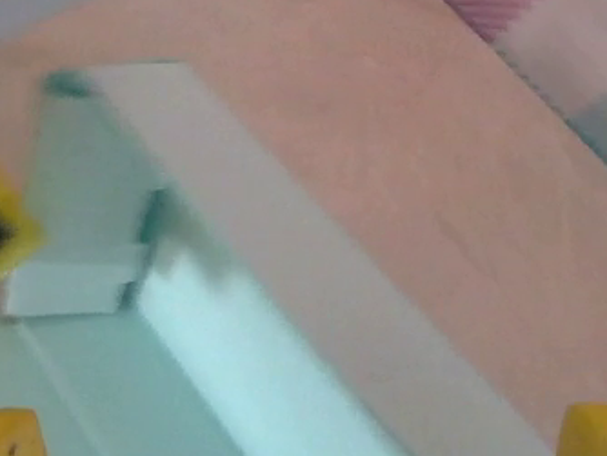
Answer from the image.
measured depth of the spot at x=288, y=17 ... 16.7 inches.
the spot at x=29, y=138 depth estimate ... 11.8 inches.
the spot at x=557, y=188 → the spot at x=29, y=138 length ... 13.6 inches.
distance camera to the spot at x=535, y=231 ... 17.8 inches.
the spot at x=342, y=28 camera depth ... 17.5 inches.
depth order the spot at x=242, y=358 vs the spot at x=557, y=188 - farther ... The spot at x=557, y=188.
